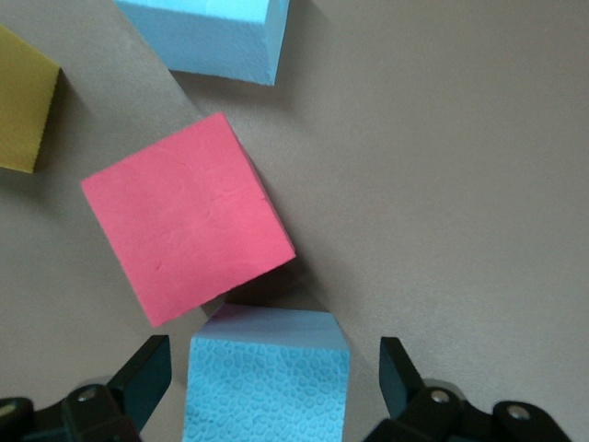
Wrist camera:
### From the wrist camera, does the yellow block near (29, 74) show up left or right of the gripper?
left

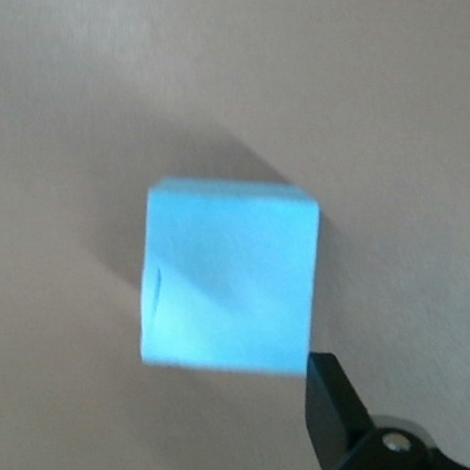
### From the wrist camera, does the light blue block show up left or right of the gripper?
right

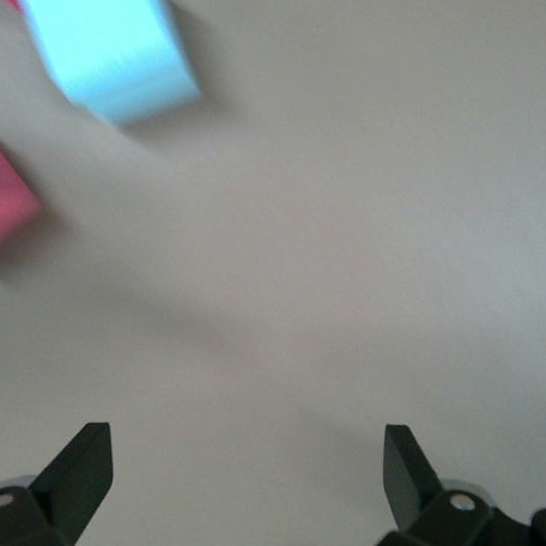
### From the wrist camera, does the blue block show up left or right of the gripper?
left

